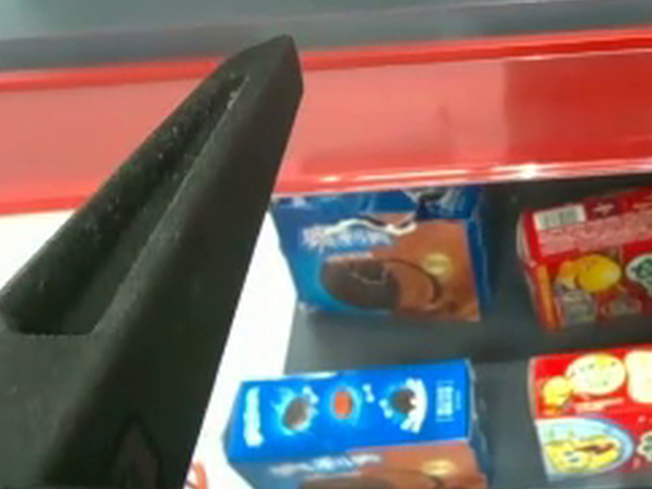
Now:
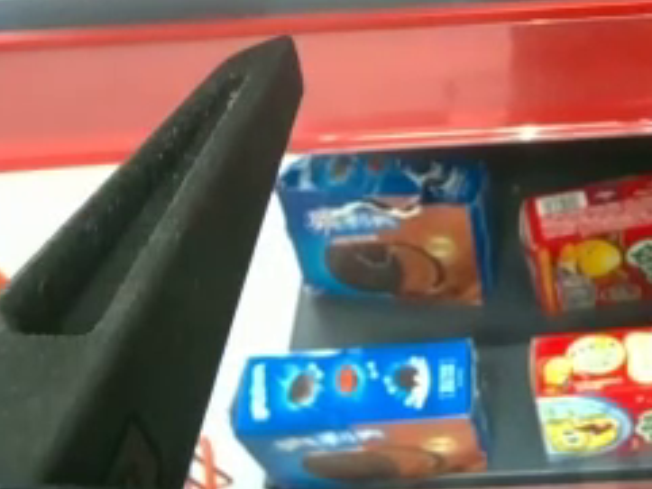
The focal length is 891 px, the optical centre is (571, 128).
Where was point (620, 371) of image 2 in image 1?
[621, 391]
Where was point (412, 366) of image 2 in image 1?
[409, 388]
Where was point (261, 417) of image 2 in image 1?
[255, 443]
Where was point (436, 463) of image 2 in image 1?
[435, 485]
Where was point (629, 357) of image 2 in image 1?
[629, 377]
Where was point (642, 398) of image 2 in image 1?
[643, 418]
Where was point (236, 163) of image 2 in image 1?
on the gripper
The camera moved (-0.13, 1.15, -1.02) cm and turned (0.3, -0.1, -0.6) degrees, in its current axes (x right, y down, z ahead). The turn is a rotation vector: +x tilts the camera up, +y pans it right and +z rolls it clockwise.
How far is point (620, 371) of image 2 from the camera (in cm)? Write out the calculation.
Same point in image 1: (621, 391)
Lens distortion: small
Without the rotation = (621, 391) rotated by (-0.3, 0.1, 0.6) degrees = (620, 397)
Parallax in y = 397 - 371 = 26 px
Pixels from centre = 397 - 128 = 269 px
Depth = (focal length × move down - pixels from centre × move ahead) / parallax = (891 × 1.15 - 269 × (-1.02)) / 26 = (1024.65 - (-274.38)) / 26 = 1299.03 / 26 = 50.0 cm
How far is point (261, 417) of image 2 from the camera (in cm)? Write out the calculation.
Same point in image 1: (255, 443)
Lens distortion: small
Without the rotation = (255, 443) rotated by (-0.3, 0.1, 0.6) degrees = (253, 445)
Parallax in y = 445 - 417 = 28 px
Pixels from centre = 445 - 128 = 317 px
Depth = (focal length × move down - pixels from centre × move ahead) / parallax = (891 × 1.15 - 317 × (-1.02)) / 28 = (1024.65 - (-323.34)) / 28 = 1347.99 / 28 = 48.1 cm
